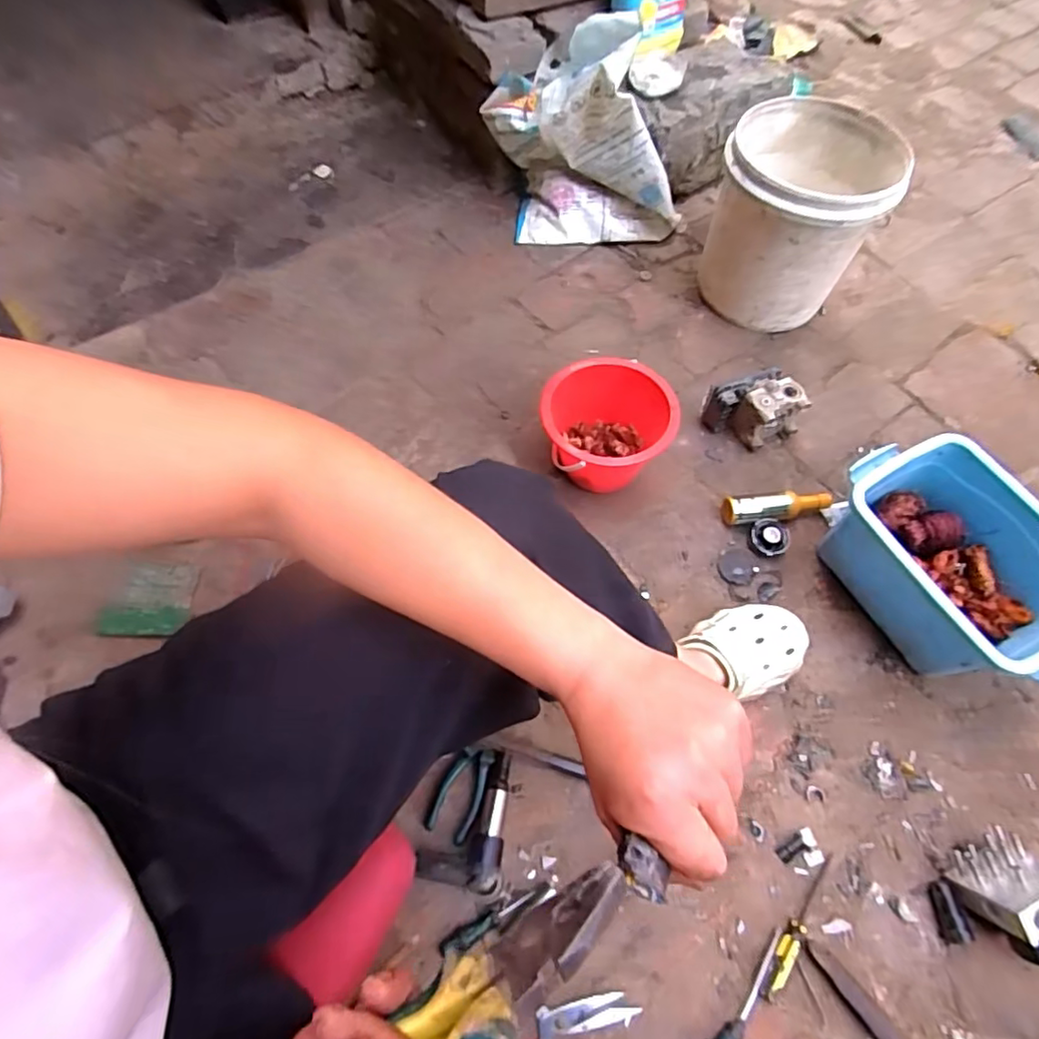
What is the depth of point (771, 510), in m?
0.832
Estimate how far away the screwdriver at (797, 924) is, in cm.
63.5
